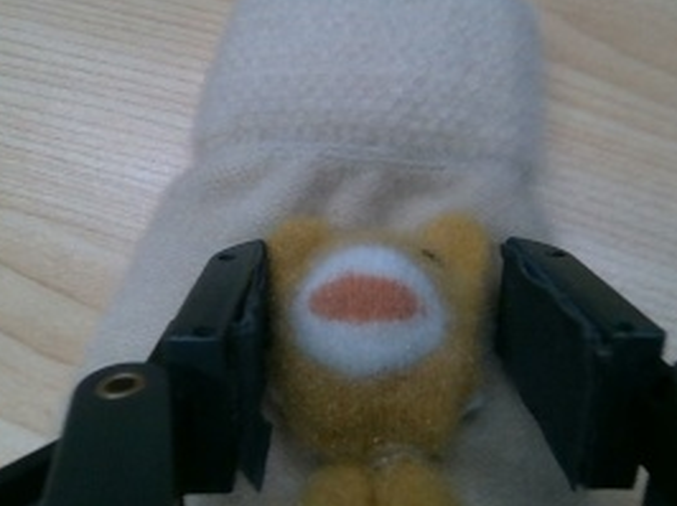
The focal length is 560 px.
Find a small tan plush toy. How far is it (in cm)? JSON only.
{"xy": [380, 298], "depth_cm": 8.0}
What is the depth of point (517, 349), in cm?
8.6
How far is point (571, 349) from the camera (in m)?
0.07
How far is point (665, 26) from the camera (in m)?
0.15
